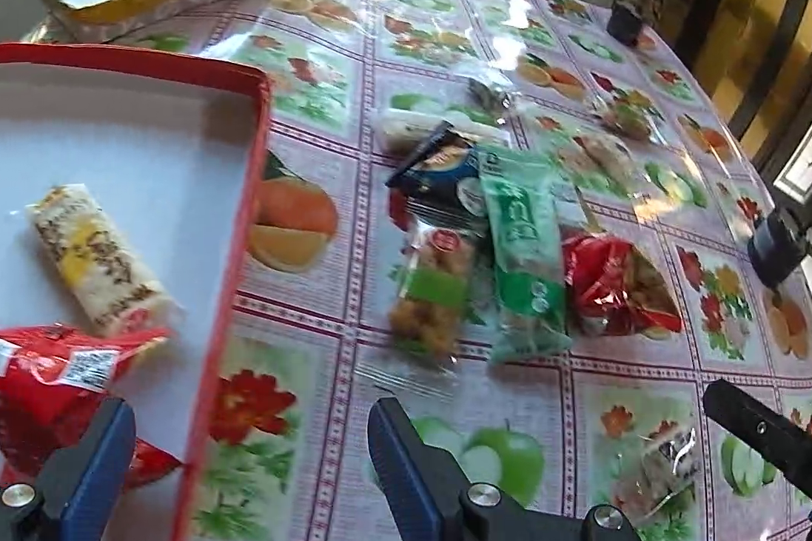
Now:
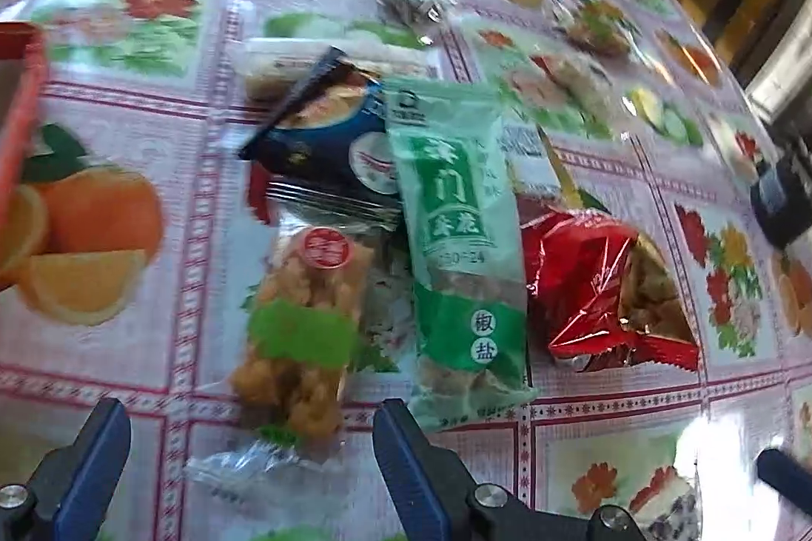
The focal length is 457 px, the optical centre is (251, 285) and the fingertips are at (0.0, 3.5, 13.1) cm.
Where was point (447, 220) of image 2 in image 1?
[516, 230]
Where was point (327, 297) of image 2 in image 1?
[447, 270]
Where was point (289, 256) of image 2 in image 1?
[424, 243]
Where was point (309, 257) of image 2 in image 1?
[436, 245]
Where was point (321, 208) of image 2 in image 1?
[439, 220]
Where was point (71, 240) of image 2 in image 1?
[278, 219]
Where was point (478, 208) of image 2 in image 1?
[535, 225]
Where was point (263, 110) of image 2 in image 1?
[397, 158]
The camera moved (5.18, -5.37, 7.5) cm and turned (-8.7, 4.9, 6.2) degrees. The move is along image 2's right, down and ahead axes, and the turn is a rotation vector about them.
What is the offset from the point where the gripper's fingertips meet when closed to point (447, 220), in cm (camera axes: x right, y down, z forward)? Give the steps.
Match in image 1: (516, 230)
Lens distortion: too large to triangulate
Estimated depth: about 13.9 cm
Right of the camera: about 6.4 cm
Down from the camera: about -2.1 cm
Offset = (right, down, depth) - fingertips = (6.4, -2.1, 13.9) - (0.0, 3.5, 13.1) = (6.4, -5.6, 0.8) cm
If I closed now, would that point be between the fingertips? no
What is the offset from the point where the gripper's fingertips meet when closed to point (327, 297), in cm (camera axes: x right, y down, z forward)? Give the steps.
Match in image 1: (447, 270)
Lens distortion: small
Corrected for the turn = (447, 270) rotated by (8.7, -4.9, -6.2) degrees = (399, 182)
Parallax in y = 182 - 297 = -115 px
Pixels from centre = 182 - 285 = -103 px
Depth = (focal length * move down - pixels from centre * move ahead) / parallax = (457 * (-5.37) - (-103) * 7.5) / (-115) = (-2454.09 - (-772.5)) / (-115) = -1681.59 / (-115) = 14.6 cm
Right of the camera = (x - centre x) * depth / focal length = (327 - 251) * 14.6 / 457 = 2.4 cm
Down from the camera = (y - centre y) * depth / focal length = (297 - 285) * 14.6 / 457 = 0.4 cm
Offset = (right, down, depth) - fingertips = (2.4, 0.4, 14.6) - (0.0, 3.5, 13.1) = (2.4, -3.1, 1.5) cm
If I closed now, would that point be between the fingertips? no
